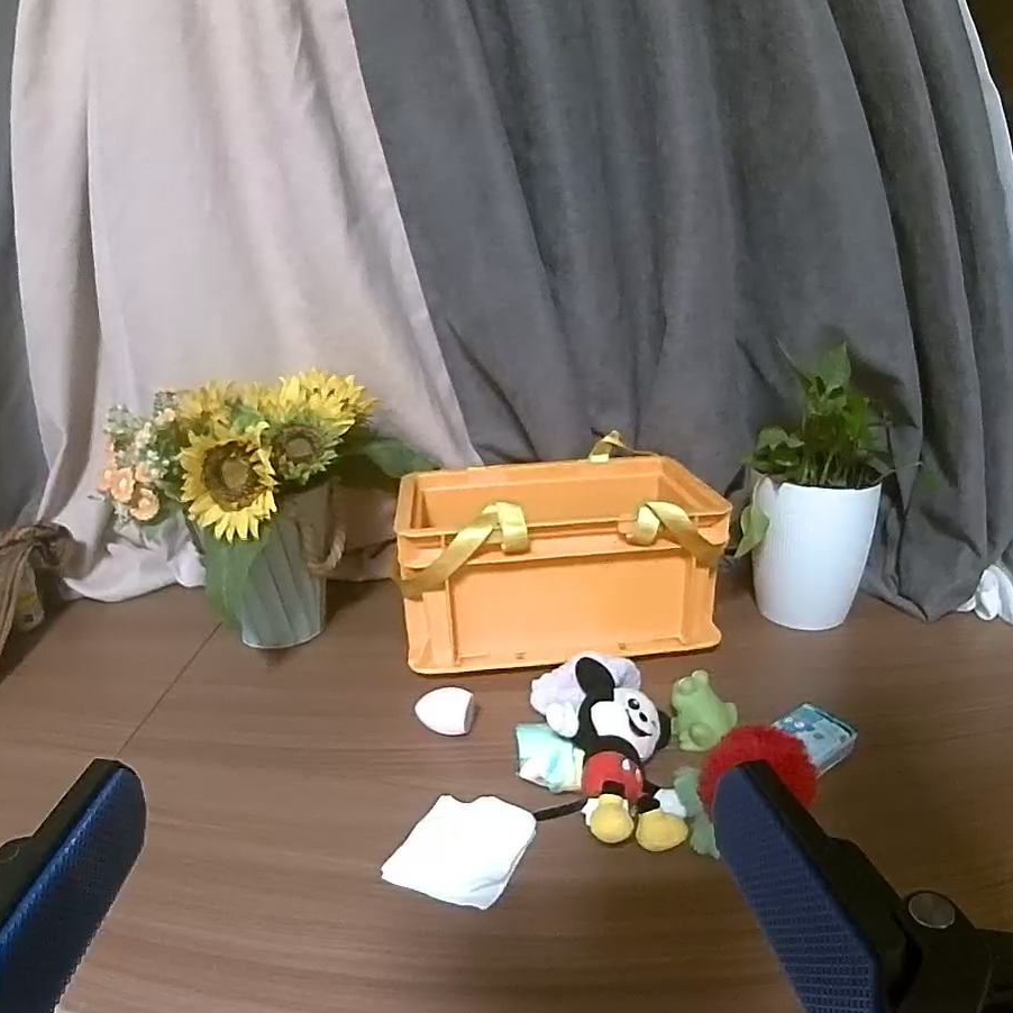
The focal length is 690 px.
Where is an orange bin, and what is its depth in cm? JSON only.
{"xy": [521, 562], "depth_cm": 56.8}
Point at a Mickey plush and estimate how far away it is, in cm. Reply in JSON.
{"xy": [620, 729], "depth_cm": 44.6}
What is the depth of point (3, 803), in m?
0.476
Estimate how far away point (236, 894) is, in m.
0.393
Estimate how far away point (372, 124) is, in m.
0.667
